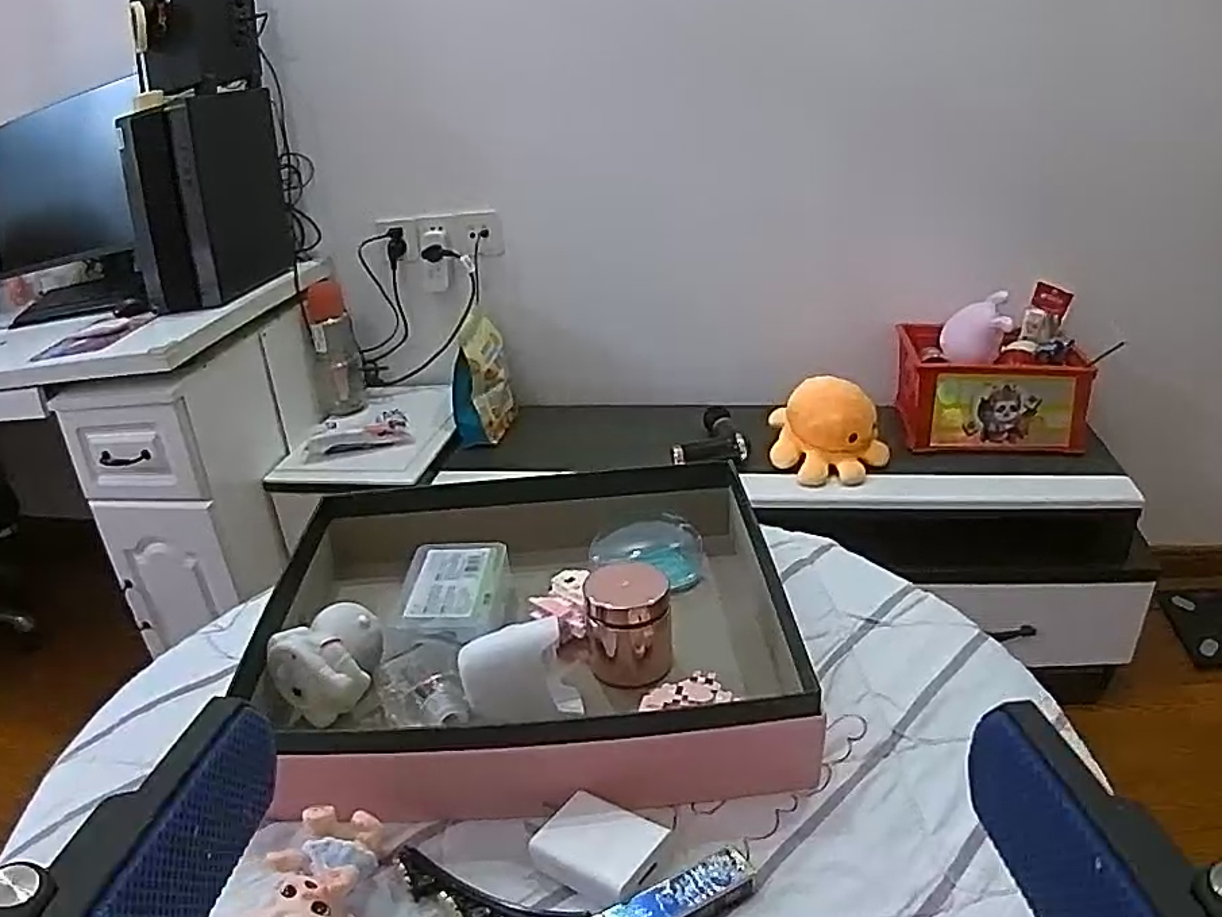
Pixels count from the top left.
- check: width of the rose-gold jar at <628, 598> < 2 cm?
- No
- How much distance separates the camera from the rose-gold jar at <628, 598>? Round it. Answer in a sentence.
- The distance from the camera to the rose-gold jar at <628, 598> is 42 cm.
